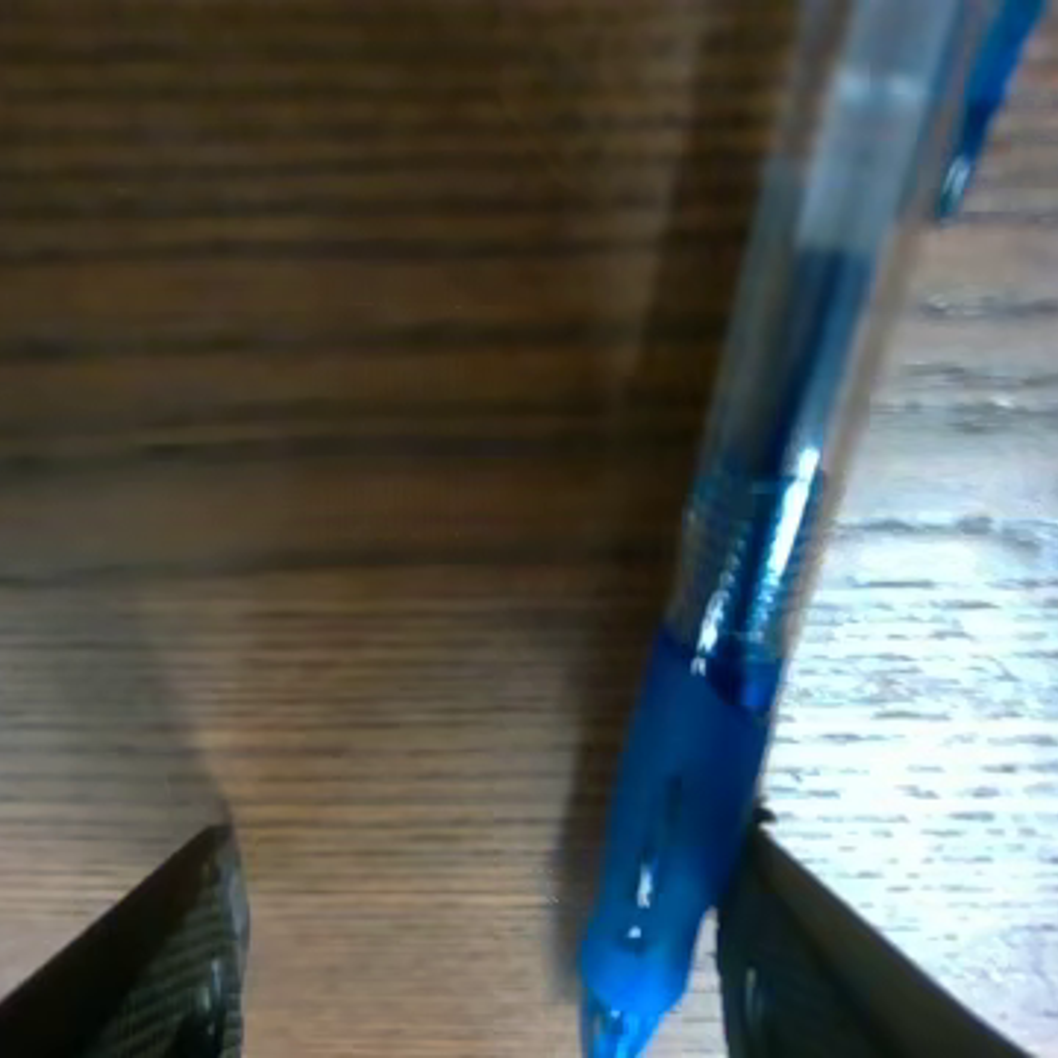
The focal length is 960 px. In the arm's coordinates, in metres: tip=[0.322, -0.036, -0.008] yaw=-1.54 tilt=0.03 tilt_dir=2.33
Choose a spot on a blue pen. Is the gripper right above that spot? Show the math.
Blue pen: pixel (894, 104)
Where the gripper would land: (484, 859)
Offset right in the image ~ 0.027 m
Offset up in the image ~ 0.070 m
Image right, in the arm's axes = (cos(yaw), sin(yaw)) = (cos(-1.54), sin(-1.54)) = (0.031, -1.000)
Image up, in the arm's axes = (-sin(yaw), cos(yaw)) = (1.000, 0.031)
Move = offset right * image right + offset up * image up = 0.027 * (0.031, -1.000) + 0.070 * (1.000, 0.031) = (0.071, -0.025) m
New position = tip + move = (0.322, -0.036) + (0.071, -0.025) = (0.393, -0.061) m
Length of the move = sqrt(0.071**2 + (-0.025)**2) = 0.075 m
Lined up (within 0.02 m)? 0.075 >= 0.02, so no
